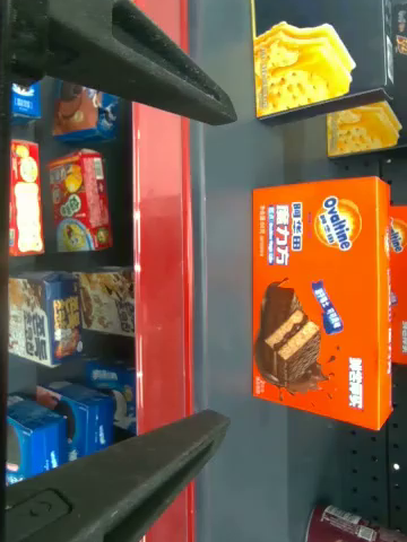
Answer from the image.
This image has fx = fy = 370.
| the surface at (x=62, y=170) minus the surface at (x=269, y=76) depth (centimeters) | 21.4 |
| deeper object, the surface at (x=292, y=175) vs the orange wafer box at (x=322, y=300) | surface at (x=292, y=175) |
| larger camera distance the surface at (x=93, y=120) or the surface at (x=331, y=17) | surface at (x=93, y=120) |
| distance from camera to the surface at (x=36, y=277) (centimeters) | 44.6 |
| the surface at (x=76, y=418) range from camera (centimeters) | 50.4 |
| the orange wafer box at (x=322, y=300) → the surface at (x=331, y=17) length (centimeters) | 20.7 |
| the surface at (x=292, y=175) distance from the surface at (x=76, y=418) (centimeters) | 40.9 |
